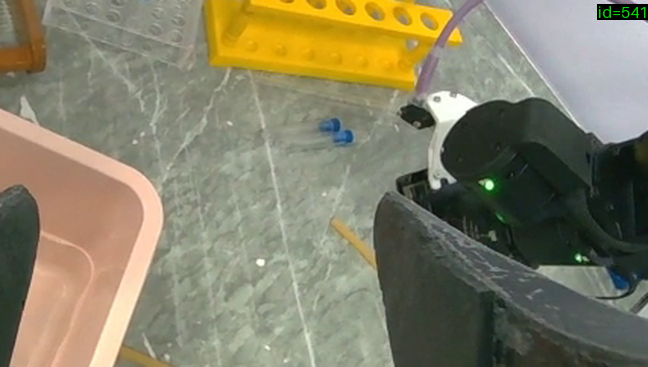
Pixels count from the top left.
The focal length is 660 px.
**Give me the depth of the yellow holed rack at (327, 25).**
607 mm

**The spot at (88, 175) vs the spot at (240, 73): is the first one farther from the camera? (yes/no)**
no

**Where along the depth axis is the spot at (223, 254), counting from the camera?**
538 mm

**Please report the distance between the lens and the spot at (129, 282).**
341 mm

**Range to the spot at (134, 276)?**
343 mm

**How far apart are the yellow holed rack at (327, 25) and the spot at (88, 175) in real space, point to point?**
315 mm

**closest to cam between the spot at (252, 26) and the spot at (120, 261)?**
the spot at (120, 261)

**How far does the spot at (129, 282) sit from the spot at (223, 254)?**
198 mm

